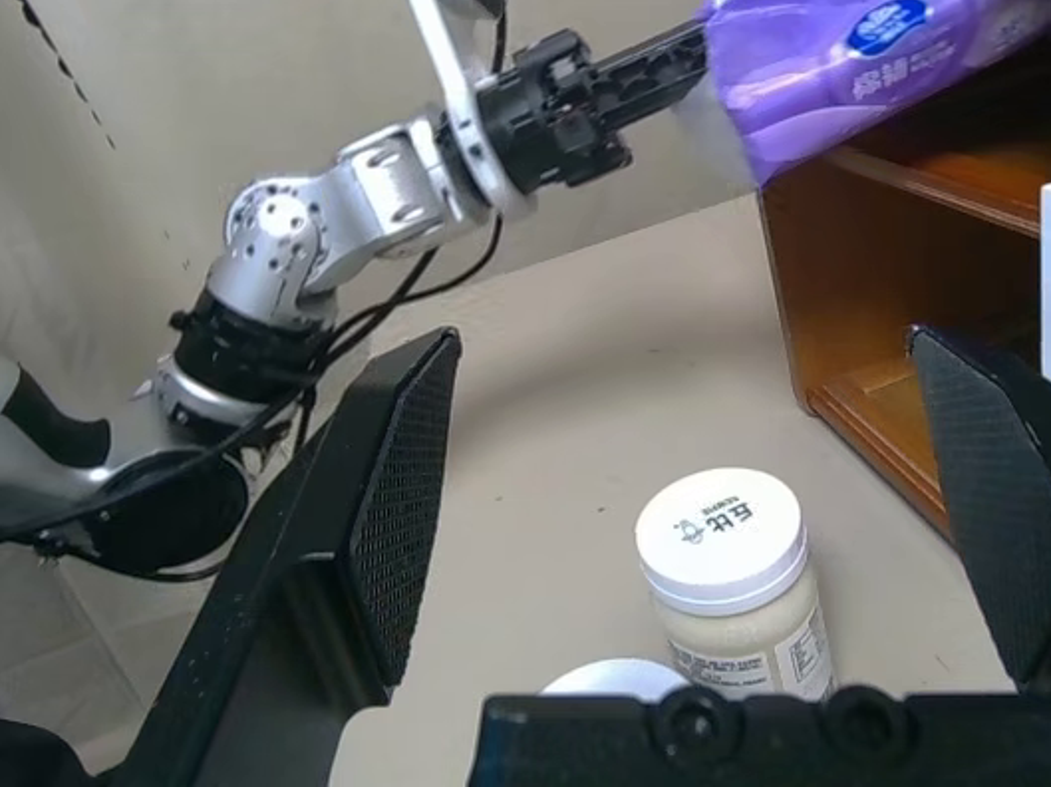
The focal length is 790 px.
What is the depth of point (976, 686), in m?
0.257
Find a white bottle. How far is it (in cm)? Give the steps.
Location: (722, 539)
Endpoints: (655, 606), (813, 574)
Size in the image = sqrt((813 - 655)^2 + (606 - 574)^2) = 161 px
True size ≈ 4.7 cm
Distance from the camera = focal length * true size / size in the image = 790 * 4.7 / 161 = 23.1 cm
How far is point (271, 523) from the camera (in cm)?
7.1
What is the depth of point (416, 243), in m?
0.352
